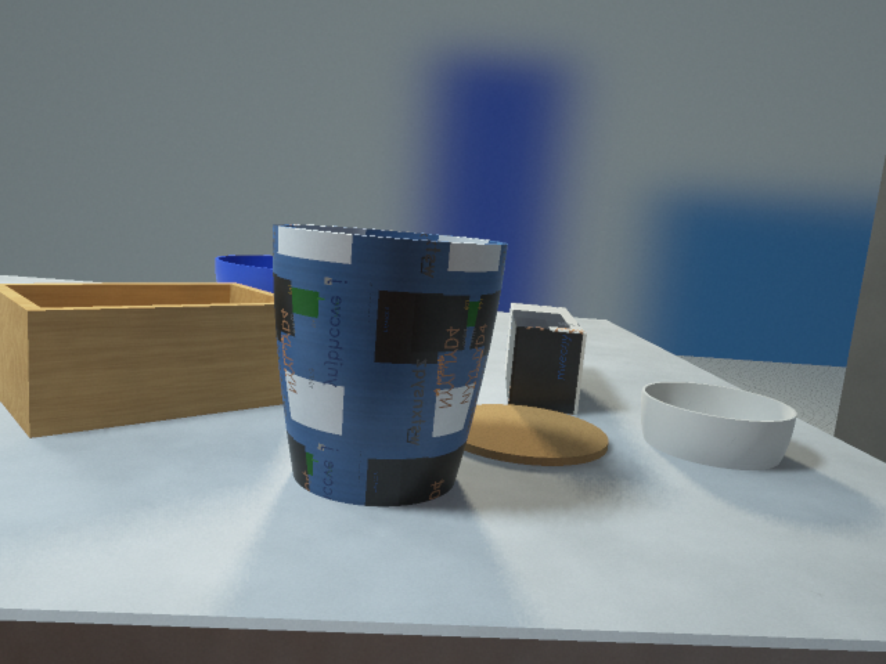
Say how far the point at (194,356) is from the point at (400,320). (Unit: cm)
14.7 centimeters.
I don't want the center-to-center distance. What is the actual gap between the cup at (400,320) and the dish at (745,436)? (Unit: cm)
10.7 centimeters.
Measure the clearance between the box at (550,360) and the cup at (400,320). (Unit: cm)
9.1 centimeters.
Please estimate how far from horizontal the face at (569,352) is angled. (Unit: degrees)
90 degrees.
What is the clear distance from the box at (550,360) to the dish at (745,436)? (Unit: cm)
3.6 centimeters.
